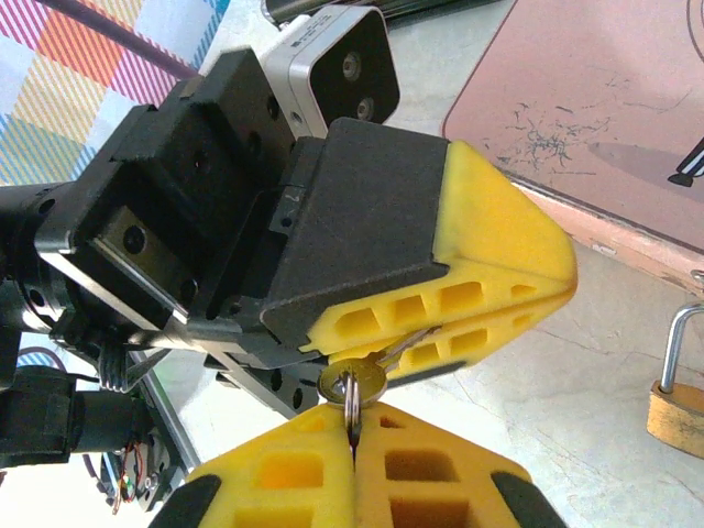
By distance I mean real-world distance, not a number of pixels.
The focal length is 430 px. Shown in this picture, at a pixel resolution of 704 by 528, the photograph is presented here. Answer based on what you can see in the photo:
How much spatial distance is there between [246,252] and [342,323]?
3.0 centimetres

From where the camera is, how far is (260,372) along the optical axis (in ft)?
0.39

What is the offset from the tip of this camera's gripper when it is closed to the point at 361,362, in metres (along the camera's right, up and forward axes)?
(0.002, 0.014, 0.003)

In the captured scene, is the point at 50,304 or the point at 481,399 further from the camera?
the point at 481,399

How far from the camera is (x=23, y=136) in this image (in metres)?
0.57

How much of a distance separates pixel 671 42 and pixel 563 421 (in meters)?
0.17

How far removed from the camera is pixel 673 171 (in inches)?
5.27

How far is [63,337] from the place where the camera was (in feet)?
0.40

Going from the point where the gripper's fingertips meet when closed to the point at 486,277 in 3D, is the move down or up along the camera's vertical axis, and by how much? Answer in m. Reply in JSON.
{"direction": "up", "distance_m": 0.033}

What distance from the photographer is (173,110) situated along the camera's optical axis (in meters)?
0.10

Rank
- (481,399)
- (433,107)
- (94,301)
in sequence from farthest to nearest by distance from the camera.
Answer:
(433,107) > (481,399) > (94,301)

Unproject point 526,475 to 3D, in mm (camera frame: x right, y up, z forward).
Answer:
(26, -31, 63)

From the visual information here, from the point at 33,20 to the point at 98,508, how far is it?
59.5cm

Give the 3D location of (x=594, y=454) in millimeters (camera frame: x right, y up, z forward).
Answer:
(116, -89, 201)

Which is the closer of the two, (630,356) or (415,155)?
(415,155)

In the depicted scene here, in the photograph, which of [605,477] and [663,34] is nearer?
[663,34]

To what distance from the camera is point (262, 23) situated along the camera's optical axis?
50.8 cm

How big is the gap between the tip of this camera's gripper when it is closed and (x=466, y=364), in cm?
4.2

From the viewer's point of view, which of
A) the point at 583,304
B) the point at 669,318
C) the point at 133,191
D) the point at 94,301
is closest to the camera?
the point at 133,191

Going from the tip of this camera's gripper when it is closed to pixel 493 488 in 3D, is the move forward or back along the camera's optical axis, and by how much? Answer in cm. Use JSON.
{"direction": "back", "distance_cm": 3.4}

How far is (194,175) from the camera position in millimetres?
96

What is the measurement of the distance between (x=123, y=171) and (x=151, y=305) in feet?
0.10

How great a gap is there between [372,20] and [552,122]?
0.251 feet

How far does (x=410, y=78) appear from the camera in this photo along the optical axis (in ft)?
1.09

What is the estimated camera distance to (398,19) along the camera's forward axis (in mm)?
336

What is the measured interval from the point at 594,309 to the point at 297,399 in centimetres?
16.0

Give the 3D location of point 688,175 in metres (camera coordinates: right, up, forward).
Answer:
(0.105, 0.028, 0.131)
